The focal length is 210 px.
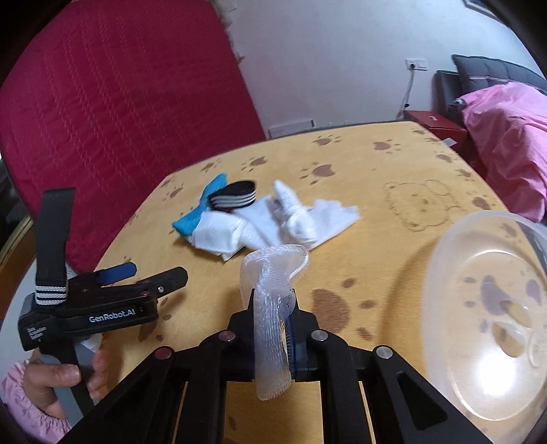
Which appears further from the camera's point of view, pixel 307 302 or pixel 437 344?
pixel 307 302

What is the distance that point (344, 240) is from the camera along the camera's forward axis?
213mm

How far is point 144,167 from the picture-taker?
28.13 inches

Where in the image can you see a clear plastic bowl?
(479, 301)

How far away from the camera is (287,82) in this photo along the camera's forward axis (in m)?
1.34

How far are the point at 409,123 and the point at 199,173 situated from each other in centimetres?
56.9

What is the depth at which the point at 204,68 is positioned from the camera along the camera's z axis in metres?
0.95

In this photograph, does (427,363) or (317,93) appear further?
(317,93)

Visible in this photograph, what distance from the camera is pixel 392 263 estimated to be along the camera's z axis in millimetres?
175

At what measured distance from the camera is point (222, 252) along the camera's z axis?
9.25 inches

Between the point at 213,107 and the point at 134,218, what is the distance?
0.98m

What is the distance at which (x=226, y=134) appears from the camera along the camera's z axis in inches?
47.81

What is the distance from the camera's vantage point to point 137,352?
0.18m

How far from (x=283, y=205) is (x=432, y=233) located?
16.8 cm

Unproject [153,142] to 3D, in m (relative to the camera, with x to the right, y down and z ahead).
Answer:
(-0.531, -0.434, 0.740)

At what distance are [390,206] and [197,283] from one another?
249 mm

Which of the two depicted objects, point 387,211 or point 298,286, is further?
point 387,211

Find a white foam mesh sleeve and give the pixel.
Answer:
(270, 270)

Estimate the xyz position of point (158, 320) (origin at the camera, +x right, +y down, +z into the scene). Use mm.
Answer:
(-137, 94, 211)
